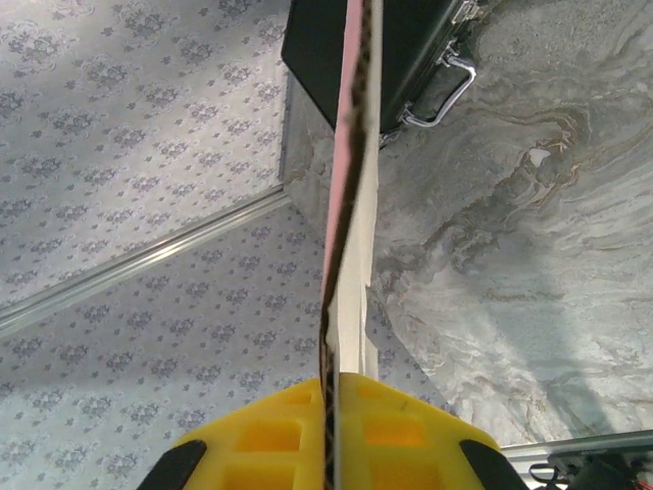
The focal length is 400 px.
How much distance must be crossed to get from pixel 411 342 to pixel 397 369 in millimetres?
78

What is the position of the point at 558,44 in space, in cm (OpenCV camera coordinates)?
(19.8, -17.3, 33.9)

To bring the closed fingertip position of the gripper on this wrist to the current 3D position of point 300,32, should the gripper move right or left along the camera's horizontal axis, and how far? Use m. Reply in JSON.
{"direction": "left", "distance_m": 0.037}

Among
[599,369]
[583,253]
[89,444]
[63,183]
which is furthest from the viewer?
[89,444]

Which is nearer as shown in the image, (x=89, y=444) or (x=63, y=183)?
(x=63, y=183)

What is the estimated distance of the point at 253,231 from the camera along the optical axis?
3.186 feet

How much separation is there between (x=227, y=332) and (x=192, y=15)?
1.901ft

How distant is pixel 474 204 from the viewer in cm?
49.9

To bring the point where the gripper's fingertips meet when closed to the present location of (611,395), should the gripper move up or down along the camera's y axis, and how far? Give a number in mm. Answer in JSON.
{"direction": "down", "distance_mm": 139}

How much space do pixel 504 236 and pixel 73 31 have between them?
57.6cm

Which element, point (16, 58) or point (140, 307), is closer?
point (16, 58)

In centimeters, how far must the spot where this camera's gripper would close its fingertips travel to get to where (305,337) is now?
78.1

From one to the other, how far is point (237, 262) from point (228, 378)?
0.260 metres

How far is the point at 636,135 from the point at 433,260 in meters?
0.331

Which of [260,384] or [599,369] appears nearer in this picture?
[599,369]

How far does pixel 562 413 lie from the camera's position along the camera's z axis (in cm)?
53.7

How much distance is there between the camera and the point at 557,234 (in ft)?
1.385

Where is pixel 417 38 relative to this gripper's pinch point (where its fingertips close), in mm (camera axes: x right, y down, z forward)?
(84, -232, 282)

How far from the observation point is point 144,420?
2.401 ft

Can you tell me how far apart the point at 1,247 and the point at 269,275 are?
48.9cm

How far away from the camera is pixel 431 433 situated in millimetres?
66

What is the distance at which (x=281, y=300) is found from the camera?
2.922 ft

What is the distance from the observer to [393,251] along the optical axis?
27.58 inches

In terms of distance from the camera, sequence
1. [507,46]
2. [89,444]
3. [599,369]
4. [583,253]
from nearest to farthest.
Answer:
[507,46], [583,253], [599,369], [89,444]

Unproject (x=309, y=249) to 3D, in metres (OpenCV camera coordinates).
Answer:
(-0.044, 0.010, 0.967)

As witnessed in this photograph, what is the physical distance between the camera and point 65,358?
76.4 centimetres

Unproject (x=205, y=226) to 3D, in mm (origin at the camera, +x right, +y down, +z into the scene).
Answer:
(-286, -45, 933)
